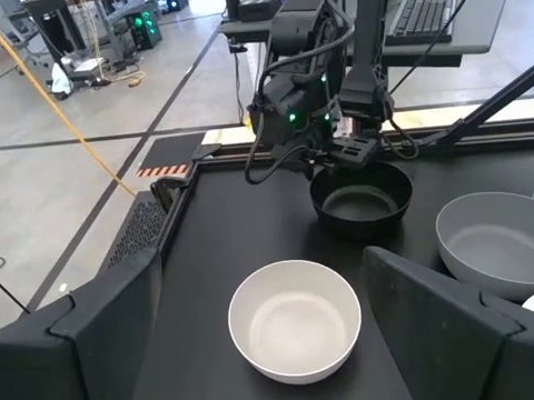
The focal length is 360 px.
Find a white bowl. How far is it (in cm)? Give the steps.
Location: (293, 311)
Endpoints: (254, 365), (337, 274)
Apparent size = √((337 - 254)² + (365 - 274)²) = 123 px
True size ≈ 15.9 cm
Distance from the camera = focal length × true size / apparent size = 360 × 15.9 / 123 = 46.5 cm
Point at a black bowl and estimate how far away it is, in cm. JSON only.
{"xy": [359, 196], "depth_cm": 64.6}
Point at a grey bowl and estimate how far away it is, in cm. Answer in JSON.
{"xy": [511, 239], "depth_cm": 50.0}
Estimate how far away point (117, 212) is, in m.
2.273
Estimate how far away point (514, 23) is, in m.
3.060
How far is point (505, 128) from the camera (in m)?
0.679
